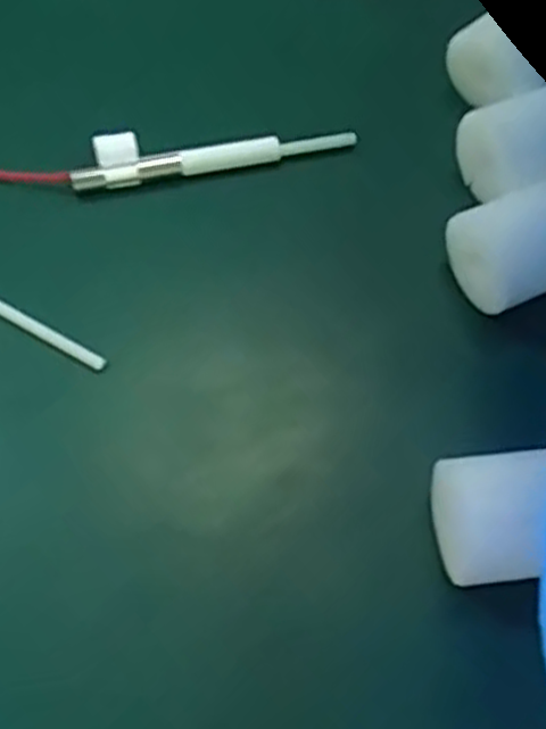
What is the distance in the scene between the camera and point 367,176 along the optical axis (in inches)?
7.68

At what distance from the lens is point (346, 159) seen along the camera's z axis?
19.2cm

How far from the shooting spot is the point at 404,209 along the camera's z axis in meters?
0.199

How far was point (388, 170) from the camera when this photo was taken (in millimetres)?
195

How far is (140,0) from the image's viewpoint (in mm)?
256

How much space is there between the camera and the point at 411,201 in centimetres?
19.9

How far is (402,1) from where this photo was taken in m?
0.218

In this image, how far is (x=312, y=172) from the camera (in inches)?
7.56

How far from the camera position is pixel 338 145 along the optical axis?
0.188 meters

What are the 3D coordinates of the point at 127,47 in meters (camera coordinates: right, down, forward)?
(-0.045, -0.098, 0.267)
